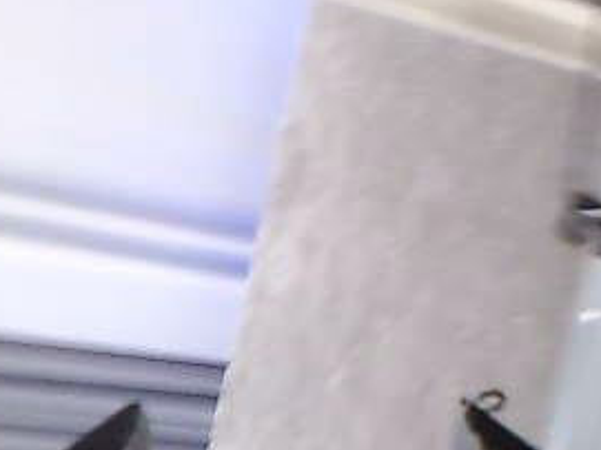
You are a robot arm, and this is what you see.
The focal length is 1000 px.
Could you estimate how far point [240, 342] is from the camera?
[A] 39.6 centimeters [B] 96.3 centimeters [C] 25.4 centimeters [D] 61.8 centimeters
D
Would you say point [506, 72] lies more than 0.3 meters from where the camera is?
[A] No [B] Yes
B
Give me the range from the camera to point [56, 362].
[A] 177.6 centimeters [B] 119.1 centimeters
B
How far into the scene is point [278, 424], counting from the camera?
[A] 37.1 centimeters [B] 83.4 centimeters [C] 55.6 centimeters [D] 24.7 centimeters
C
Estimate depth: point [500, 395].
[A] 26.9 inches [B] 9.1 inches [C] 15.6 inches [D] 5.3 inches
C
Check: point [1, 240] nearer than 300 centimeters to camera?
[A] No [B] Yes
B
